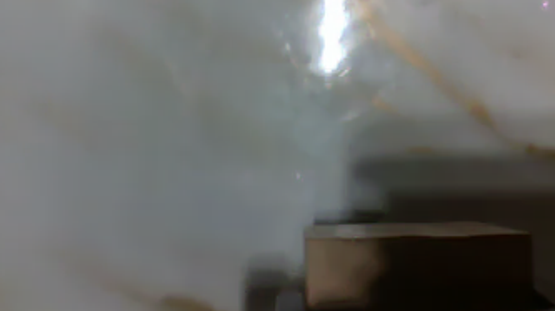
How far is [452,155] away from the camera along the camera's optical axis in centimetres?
35.7

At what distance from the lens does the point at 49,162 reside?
1.240 ft

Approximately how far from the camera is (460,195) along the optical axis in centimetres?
35.8

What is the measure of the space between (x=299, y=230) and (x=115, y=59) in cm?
12.4

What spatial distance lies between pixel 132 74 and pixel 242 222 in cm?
9.1

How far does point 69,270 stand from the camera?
0.380 meters

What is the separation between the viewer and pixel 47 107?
376 millimetres

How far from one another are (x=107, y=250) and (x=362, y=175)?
13.2cm

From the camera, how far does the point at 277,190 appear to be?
36.7cm

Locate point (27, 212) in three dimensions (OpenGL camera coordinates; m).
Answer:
(-0.125, -0.028, -0.381)

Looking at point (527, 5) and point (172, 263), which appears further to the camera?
point (172, 263)

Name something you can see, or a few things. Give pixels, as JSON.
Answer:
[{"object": "held block", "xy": [415, 271]}]

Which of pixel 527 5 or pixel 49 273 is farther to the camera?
pixel 49 273

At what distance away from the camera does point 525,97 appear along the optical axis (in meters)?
0.352

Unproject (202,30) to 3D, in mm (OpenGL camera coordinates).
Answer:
(-37, 61, -366)

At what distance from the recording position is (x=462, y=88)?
35.5 centimetres

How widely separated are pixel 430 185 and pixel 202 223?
11.2 cm

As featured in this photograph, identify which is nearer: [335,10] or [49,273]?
[335,10]
